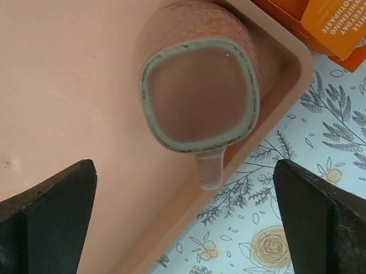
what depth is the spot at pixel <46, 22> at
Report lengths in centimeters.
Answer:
21.1 cm
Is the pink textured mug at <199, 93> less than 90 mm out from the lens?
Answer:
no
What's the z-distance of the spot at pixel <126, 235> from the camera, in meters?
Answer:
0.258 m
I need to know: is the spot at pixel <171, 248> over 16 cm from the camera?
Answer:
yes
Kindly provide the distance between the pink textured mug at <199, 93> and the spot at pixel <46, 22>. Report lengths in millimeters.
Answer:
126 mm
